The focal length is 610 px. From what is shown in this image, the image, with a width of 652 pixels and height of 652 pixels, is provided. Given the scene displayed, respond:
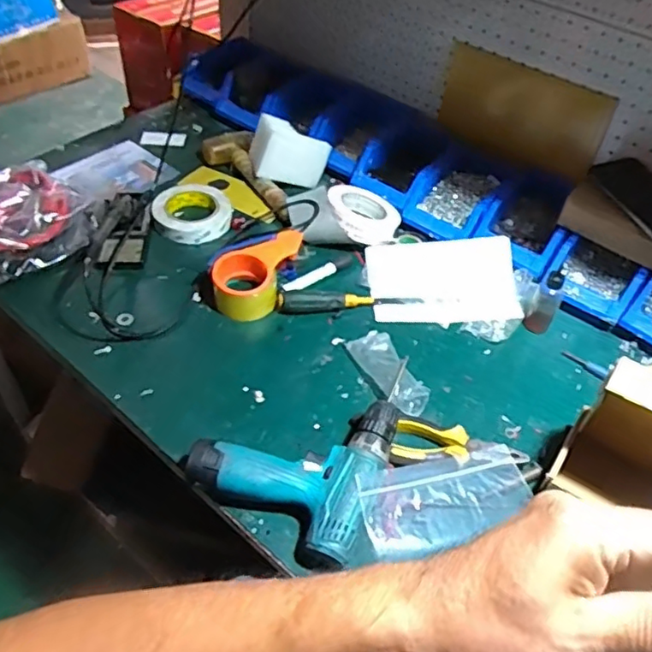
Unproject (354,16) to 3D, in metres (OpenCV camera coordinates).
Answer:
(0.051, -0.554, 1.094)

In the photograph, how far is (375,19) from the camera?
3.540ft

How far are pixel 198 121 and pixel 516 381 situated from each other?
2.610ft

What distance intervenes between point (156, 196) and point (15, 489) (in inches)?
30.50

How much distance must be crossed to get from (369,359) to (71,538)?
851 millimetres

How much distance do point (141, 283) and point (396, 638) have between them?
28.73 inches

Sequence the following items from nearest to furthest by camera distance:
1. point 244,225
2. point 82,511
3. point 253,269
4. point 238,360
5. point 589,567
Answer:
point 589,567
point 238,360
point 253,269
point 244,225
point 82,511

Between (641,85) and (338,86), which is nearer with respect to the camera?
(641,85)

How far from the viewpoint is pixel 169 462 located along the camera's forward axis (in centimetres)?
69.4

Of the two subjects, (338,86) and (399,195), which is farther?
(338,86)

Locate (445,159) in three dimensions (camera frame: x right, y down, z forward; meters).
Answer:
(0.199, -0.277, 1.018)

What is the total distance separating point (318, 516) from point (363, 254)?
44.7 centimetres

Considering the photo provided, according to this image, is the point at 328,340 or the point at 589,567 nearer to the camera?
the point at 589,567

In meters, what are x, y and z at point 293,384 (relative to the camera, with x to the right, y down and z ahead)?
(-0.040, 0.074, 0.761)

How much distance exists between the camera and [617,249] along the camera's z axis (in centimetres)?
85.3

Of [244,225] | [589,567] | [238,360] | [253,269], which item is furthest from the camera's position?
[244,225]

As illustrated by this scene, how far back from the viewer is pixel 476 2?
937 millimetres

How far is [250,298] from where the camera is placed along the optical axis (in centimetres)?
82.2

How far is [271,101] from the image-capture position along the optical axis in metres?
1.114

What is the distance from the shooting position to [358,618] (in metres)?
0.275

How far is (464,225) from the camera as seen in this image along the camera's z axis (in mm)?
951

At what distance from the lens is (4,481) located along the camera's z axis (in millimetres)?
1319

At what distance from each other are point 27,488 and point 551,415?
109.2 centimetres
